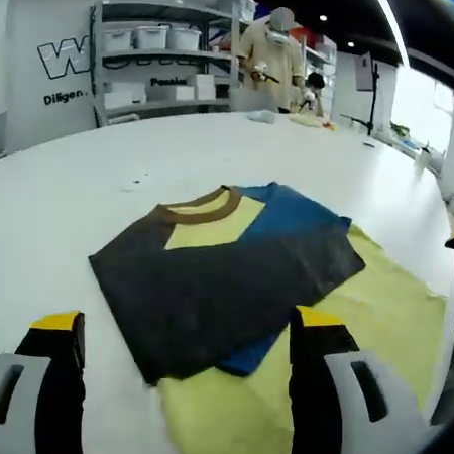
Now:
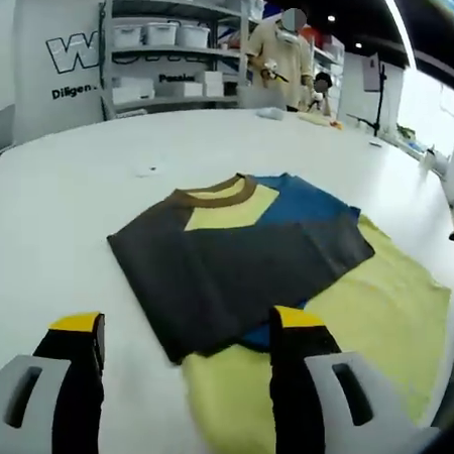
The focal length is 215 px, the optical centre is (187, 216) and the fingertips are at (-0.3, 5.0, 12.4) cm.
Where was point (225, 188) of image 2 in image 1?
[208, 201]
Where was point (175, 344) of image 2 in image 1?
[151, 367]
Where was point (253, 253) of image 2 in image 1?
[234, 272]
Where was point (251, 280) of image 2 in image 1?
[231, 302]
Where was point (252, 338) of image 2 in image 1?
[230, 361]
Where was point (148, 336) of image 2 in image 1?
[126, 358]
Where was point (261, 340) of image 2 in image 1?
[239, 363]
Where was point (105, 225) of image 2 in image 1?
[88, 243]
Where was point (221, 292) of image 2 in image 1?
[199, 314]
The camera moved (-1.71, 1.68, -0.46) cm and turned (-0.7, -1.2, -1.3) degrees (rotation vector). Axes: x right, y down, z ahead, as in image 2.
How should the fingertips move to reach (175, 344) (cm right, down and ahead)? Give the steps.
Same point in image 1: (151, 367)
Lens distortion: too large to triangulate
Depth ≈ 13.2 cm
Right of the camera ≈ -0.8 cm
Down from the camera ≈ 9.0 cm
From the fingertips = (right, down, depth) - fingertips = (-0.8, 9.0, 13.2) - (-0.3, 5.0, 12.4) = (-0.5, 4.0, 0.8) cm
Would closing now pinch that exact spot? no
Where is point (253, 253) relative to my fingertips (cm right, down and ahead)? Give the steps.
Same point in image 1: (234, 272)
Lens distortion: small
Without the rotation = (234, 272) rotated by (0.7, 1.2, 1.3) degrees = (237, 271)
Shift in y = 271 - 253 = 18 px
Pixels from centre = 271 - 216 = 55 px
Depth = (focal length · move down - pixels from centre · move ahead) / shift = (215 · 1.68 - 55 · (-0.46)) / 18 = (361.2 - (-25.3)) / 18 = 386.5 / 18 = 21.5 cm
Right of the camera ≈ 6.9 cm
Down from the camera ≈ 3.8 cm
From the fingertips = (right, down, depth) - fingertips = (6.9, 3.8, 21.5) - (-0.3, 5.0, 12.4) = (7.2, -1.2, 9.1) cm
Would closing now pinch that exact spot? no
